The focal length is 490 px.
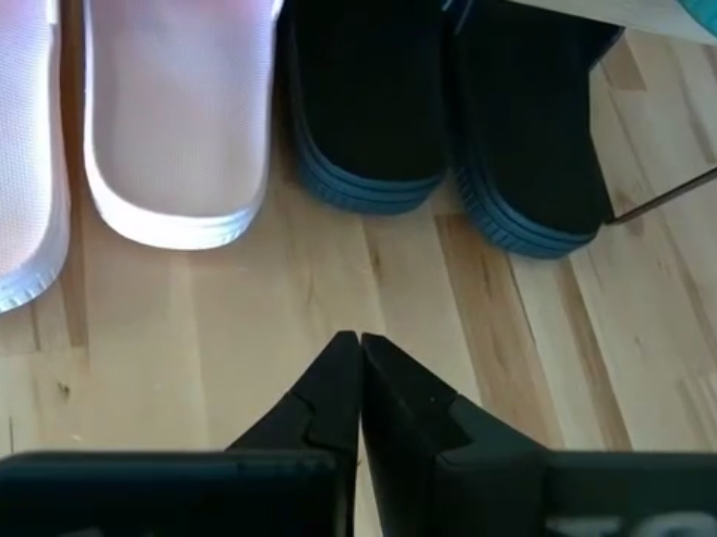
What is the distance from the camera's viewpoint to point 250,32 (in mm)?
241

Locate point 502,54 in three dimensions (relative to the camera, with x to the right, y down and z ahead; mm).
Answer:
(86, -129, 297)

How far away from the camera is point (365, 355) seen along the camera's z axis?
0.302 ft

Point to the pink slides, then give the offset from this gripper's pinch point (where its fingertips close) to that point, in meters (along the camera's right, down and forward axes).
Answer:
(51, 134), offset (-0.128, -0.075, 0.079)

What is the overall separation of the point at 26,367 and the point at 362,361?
16.1cm

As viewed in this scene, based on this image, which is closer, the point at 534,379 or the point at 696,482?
the point at 696,482

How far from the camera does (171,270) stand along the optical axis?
211 millimetres

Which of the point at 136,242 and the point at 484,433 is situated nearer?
the point at 484,433

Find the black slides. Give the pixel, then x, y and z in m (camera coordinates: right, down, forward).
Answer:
(514, 127), at (0.088, -0.080, 0.280)

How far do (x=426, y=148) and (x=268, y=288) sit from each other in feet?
0.36

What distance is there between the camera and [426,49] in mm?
277

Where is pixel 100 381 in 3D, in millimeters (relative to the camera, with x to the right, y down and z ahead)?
(-105, 46, 188)

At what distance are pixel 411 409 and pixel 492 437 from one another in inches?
0.49

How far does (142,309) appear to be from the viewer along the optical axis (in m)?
0.20

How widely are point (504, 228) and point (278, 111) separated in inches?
5.34

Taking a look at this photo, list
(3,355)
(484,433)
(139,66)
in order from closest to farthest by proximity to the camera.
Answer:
(484,433) < (3,355) < (139,66)

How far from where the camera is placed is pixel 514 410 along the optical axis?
0.26m

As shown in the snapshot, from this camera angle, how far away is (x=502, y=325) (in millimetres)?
270

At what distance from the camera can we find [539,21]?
0.32 metres
